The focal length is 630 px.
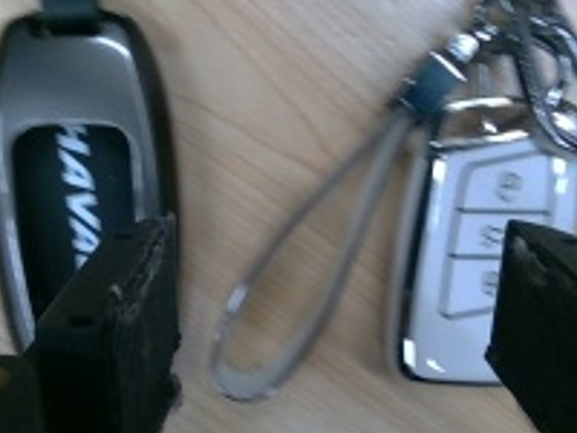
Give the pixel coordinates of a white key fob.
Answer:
(489, 258)

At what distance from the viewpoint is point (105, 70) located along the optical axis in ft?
0.416

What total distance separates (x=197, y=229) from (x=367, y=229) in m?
0.041

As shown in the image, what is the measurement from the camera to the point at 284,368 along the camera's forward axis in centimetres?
15.5

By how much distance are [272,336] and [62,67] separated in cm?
7.8

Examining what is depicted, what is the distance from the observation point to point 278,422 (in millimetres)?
157

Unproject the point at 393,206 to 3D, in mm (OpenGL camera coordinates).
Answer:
(25, 2, -152)

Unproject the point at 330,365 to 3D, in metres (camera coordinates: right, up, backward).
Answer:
(0.010, -0.037, -0.156)

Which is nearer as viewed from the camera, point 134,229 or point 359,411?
point 134,229

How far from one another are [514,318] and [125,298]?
0.053 metres

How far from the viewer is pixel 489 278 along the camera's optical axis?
0.138m

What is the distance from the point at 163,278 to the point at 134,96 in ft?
0.168

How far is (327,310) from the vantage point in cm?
15.4

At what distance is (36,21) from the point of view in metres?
0.128

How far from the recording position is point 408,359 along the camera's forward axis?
142 mm

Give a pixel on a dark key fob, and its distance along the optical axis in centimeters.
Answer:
[73, 171], 13.0 centimeters

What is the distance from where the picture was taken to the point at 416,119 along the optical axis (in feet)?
0.444

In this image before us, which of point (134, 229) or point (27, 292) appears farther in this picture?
point (27, 292)
